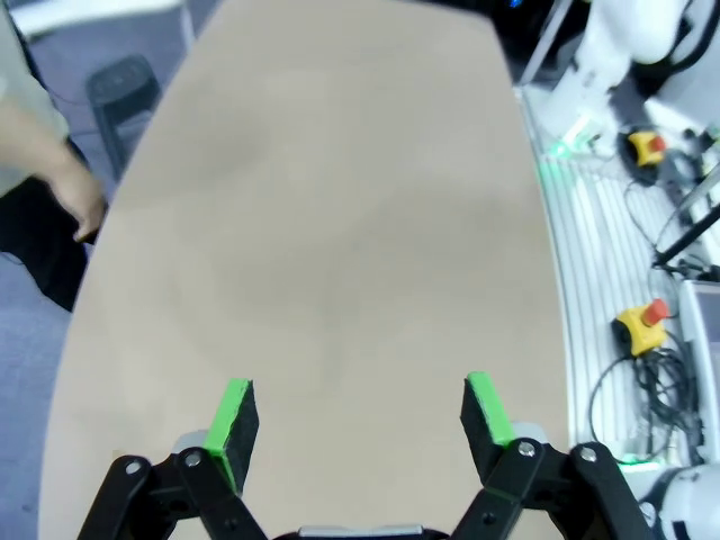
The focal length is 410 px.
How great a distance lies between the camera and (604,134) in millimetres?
780

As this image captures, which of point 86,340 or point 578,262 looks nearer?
point 86,340

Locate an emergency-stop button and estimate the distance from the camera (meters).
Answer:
(647, 321), 0.572 meters

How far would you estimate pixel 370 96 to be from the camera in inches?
23.86

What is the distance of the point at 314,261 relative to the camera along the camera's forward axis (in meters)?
0.470

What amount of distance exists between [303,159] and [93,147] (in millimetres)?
1675

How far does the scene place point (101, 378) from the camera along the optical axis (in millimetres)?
380

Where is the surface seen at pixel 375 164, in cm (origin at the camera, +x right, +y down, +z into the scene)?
(2.3, -15.5, 54.3)

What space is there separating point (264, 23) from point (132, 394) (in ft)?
2.284

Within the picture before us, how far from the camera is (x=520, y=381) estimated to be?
436 mm

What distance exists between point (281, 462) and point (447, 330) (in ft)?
0.757

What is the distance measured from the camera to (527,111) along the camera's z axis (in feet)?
2.808

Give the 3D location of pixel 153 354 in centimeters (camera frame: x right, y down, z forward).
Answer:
(-22.2, 8.3, 40.1)

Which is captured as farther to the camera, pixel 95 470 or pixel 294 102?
pixel 294 102

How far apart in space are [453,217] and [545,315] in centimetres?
17.3

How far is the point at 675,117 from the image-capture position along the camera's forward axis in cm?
94.9

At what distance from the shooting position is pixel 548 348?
458mm

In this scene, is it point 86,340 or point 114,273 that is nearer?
point 86,340
